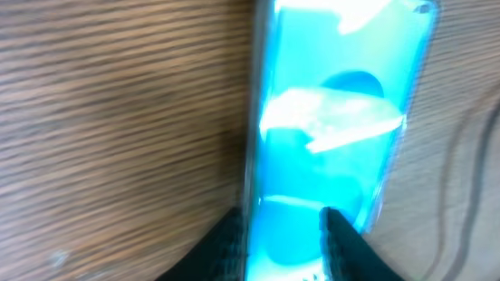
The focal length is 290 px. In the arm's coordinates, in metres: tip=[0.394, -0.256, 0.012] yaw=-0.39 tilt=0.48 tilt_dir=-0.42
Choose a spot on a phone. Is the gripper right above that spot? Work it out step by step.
Phone: pixel (343, 33)
Going straight down, the gripper lands at: (270, 200)
Gap right in the picture ≈ 0.025 m
Gap up in the picture ≈ 0.057 m
Picture right, in the arm's axes = (cos(yaw), sin(yaw)) = (cos(-0.39), sin(-0.39)) = (0.925, -0.380)
Picture up, in the arm's axes = (-sin(yaw), cos(yaw)) = (0.380, 0.925)
Move = gap right · picture right + gap up · picture up = 0.025 · (0.925, -0.380) + 0.057 · (0.380, 0.925) = (0.045, 0.043) m
Goal = tip + move = (0.394, -0.256) + (0.045, 0.043) = (0.439, -0.213) m
Distance to move = √(0.045² + 0.043²) = 0.062 m
Lined up (within 0.02 m)? 0.062 ≥ 0.02, so no
